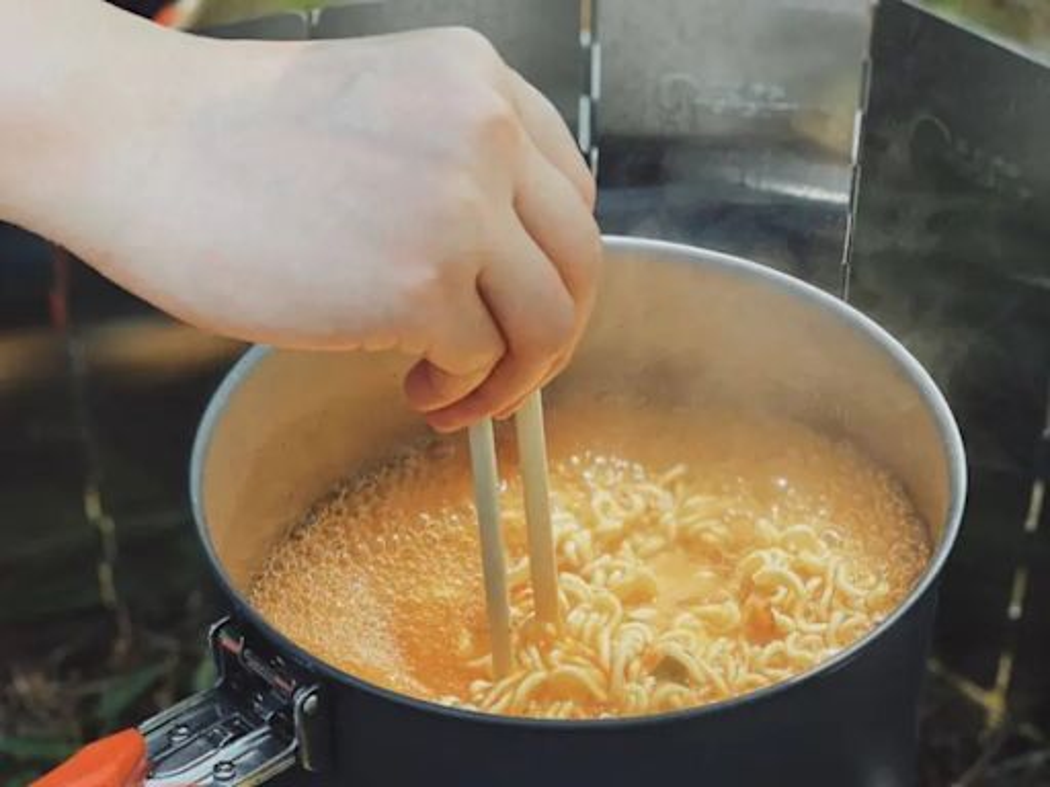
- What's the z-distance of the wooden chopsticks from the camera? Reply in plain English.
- The distance between the lens and the wooden chopsticks is 577 mm.
